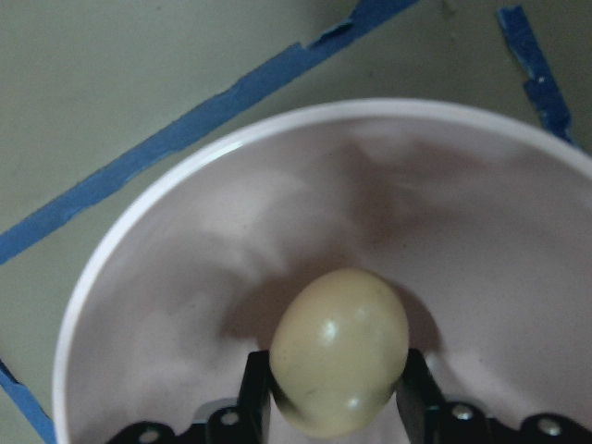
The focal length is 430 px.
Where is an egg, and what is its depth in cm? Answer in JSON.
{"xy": [339, 344], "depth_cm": 13.7}
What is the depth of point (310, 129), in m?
0.137
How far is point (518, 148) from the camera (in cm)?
14.1
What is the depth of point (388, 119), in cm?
13.5
